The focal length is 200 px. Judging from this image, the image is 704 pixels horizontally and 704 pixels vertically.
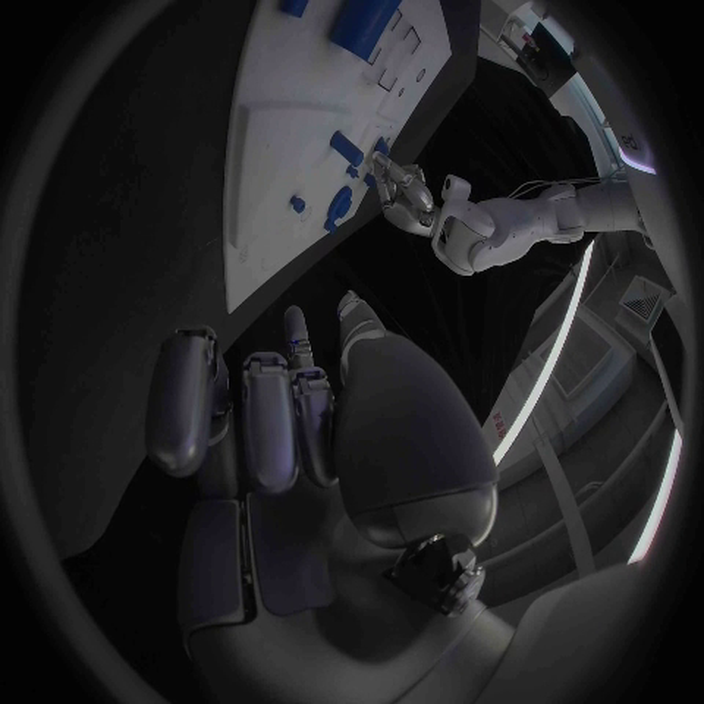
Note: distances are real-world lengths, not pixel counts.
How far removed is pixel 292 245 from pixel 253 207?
0.511 ft

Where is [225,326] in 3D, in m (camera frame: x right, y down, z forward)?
(-0.191, -0.032, 0.275)

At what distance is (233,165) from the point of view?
0.110m

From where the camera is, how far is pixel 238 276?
21.8 centimetres

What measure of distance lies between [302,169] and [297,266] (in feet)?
0.776

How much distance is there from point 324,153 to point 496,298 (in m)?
1.122

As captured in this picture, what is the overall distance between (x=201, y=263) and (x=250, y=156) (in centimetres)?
10.0

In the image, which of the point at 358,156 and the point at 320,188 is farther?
the point at 320,188

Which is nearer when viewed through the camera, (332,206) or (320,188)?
(320,188)

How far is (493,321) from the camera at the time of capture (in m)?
0.929

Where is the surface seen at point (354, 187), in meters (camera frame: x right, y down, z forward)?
(0.014, -0.264, 0.344)

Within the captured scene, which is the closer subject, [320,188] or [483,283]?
[320,188]

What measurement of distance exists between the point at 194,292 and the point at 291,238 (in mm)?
160

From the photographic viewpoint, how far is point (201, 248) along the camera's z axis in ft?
0.480

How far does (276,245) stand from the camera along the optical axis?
25.3cm

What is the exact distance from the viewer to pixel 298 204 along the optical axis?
0.187 m

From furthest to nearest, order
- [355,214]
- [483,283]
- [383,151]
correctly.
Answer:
[483,283] > [355,214] > [383,151]

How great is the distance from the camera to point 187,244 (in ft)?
0.419

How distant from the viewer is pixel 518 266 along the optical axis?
2.842 feet

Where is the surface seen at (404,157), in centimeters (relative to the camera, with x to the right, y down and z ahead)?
(16.8, -46.0, 46.3)

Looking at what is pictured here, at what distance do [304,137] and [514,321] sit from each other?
132.7cm

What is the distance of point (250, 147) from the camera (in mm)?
100

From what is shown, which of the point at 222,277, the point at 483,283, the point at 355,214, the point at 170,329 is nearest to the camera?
the point at 170,329
